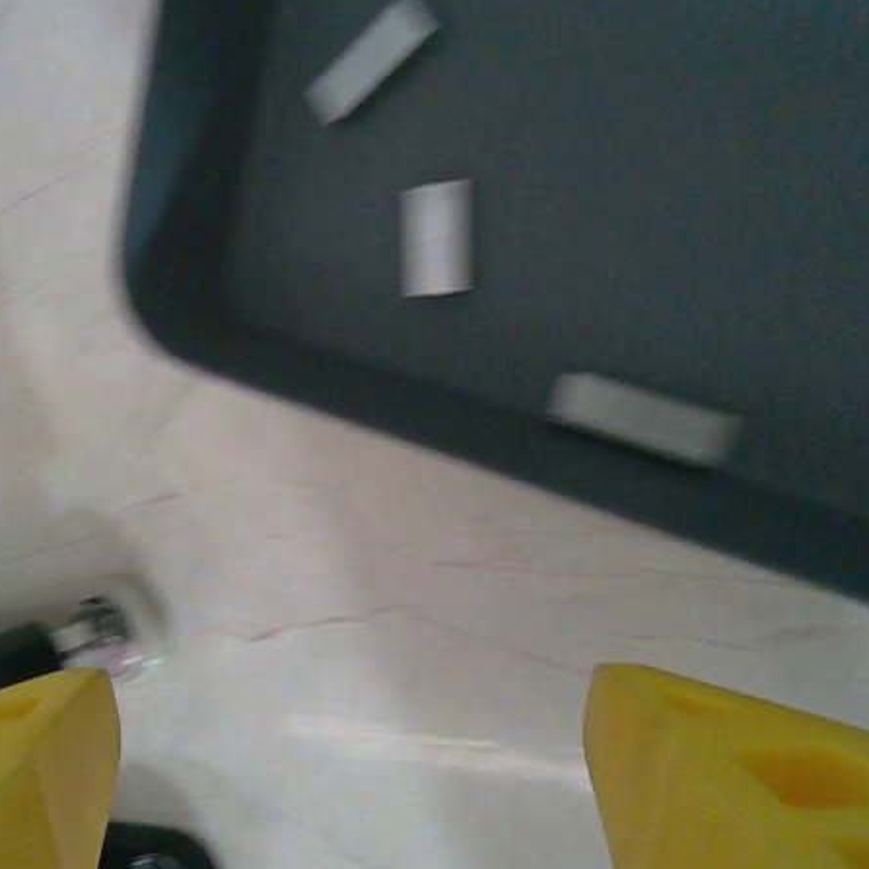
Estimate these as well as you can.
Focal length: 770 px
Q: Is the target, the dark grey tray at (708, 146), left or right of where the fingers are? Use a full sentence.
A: With the gripper as reference, the dark grey tray sits to the right.
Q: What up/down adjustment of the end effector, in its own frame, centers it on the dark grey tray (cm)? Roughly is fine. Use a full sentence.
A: Measured in the wrist cam image, the dark grey tray's vertical distance from the end effector's aim line is 5 centimetres up.
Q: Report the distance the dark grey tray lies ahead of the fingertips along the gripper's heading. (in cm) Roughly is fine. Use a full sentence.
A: The approach depth from the fingertips to the dark grey tray is about 11 centimetres.
